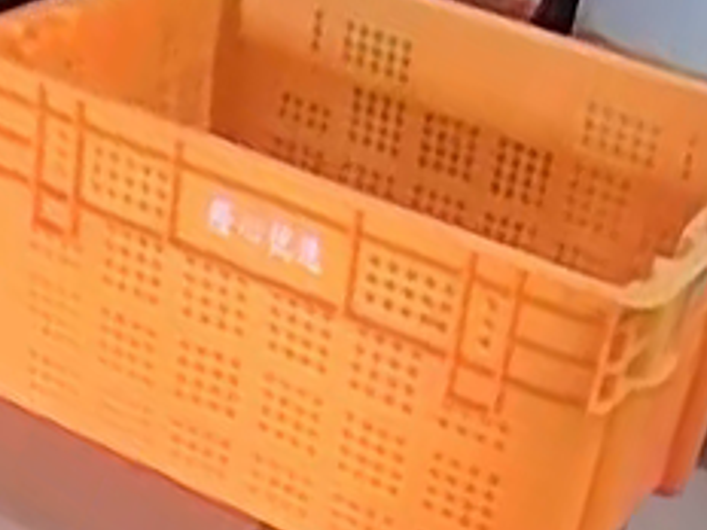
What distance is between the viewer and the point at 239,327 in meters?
1.359

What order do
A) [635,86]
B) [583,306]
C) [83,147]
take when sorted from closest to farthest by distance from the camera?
[583,306] → [83,147] → [635,86]

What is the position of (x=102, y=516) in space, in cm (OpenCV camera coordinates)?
(-24.5, 24.5, 172.7)

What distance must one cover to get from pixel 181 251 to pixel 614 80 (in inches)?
16.93

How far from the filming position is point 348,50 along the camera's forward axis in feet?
5.387

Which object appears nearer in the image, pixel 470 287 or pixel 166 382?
pixel 470 287

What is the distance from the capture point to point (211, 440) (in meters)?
1.428

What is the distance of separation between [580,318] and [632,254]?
428 millimetres

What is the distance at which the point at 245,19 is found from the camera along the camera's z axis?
5.612ft

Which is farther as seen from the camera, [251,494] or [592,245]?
[592,245]

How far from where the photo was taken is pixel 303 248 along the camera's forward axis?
4.232 ft

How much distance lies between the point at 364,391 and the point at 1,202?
332mm

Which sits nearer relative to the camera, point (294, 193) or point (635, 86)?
point (294, 193)

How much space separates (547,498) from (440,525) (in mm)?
96

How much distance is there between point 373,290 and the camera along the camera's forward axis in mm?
1276

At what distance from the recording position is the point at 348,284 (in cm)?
128.2

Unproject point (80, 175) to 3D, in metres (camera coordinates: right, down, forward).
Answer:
(-0.206, -0.068, 1.356)

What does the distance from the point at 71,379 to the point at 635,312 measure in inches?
20.70

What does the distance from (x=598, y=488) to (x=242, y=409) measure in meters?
0.286

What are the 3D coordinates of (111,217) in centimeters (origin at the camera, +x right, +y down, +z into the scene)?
(-18.4, -3.6, 135.9)

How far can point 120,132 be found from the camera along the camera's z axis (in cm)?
131.3

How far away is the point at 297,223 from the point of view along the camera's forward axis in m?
1.281

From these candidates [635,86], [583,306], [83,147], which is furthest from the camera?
[635,86]
